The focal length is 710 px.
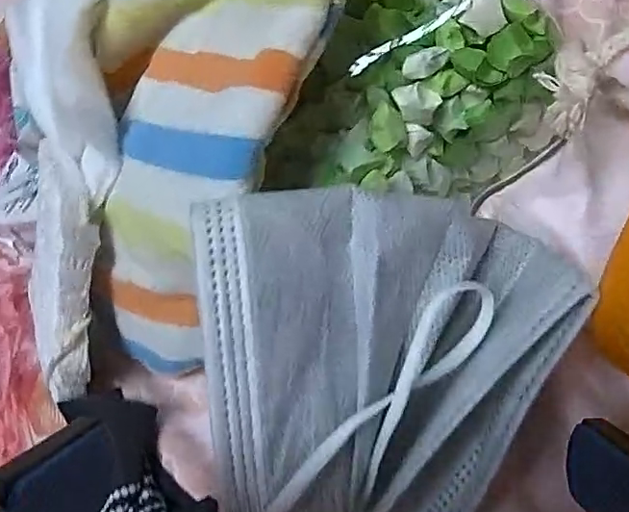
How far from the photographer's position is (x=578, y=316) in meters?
0.147

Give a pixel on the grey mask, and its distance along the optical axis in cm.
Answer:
[370,345], 16.0 cm

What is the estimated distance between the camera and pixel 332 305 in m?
0.163

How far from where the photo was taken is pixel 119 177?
202mm

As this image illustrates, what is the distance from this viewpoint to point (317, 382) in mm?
161

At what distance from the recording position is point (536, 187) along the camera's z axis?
213mm

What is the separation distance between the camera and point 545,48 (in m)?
0.188

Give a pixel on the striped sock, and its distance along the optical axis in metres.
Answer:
[196, 87], 0.185 metres

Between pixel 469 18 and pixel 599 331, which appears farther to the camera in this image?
pixel 469 18

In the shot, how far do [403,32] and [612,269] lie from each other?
92 millimetres

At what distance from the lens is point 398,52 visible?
19.3 cm

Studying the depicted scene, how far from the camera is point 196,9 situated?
205 millimetres

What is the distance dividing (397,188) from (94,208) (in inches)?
3.55

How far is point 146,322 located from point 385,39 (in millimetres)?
111

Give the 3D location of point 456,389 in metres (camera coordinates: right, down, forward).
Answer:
(0.032, 0.030, 0.159)

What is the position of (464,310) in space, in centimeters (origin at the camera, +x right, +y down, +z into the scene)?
(3.4, 1.3, 16.1)

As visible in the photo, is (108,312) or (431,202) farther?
(108,312)

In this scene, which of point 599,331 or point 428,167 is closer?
point 599,331

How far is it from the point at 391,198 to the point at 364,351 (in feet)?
0.117
